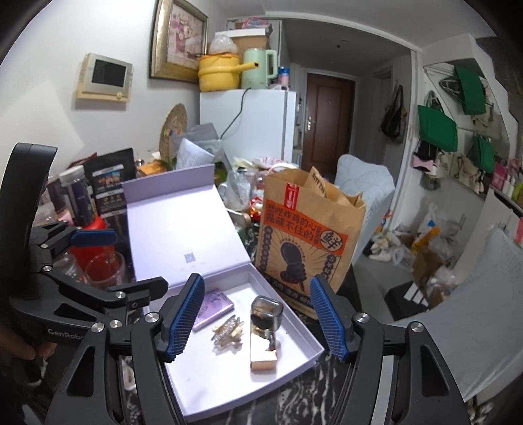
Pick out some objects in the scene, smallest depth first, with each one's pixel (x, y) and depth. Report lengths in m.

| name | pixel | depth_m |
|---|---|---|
| silver hair claw clip | [230, 332] | 0.278 |
| brown paper bag | [309, 228] | 0.282 |
| purple small box | [215, 304] | 0.345 |
| lavender gift box | [180, 226] | 0.397 |
| clear plastic container | [251, 175] | 0.703 |
| yellow pot | [221, 72] | 0.779 |
| light green kettle | [258, 78] | 0.839 |
| white refrigerator | [264, 127] | 0.939 |
| black pouch bag | [390, 126] | 1.532 |

